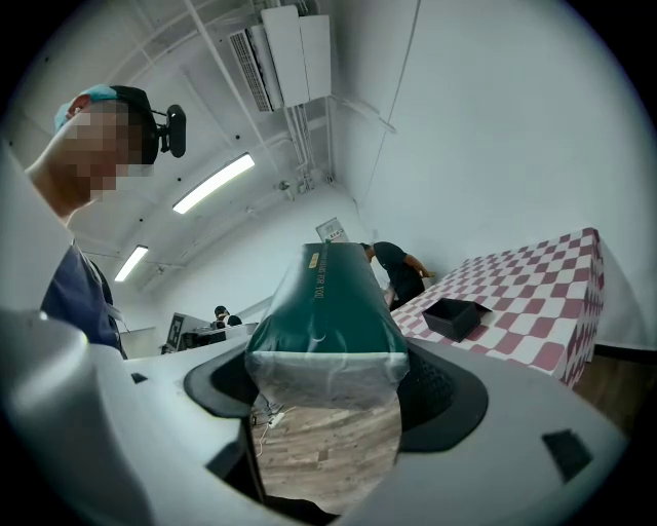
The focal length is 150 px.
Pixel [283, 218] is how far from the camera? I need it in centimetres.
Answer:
The depth is 291.7 centimetres.
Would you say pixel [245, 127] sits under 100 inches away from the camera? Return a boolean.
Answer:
True
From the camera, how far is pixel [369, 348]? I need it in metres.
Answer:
0.066 metres, roughly.
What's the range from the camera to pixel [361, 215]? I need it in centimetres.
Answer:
The camera is 282.1 centimetres from pixel [361, 215].
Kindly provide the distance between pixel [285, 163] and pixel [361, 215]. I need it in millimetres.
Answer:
Around 1619 millimetres.
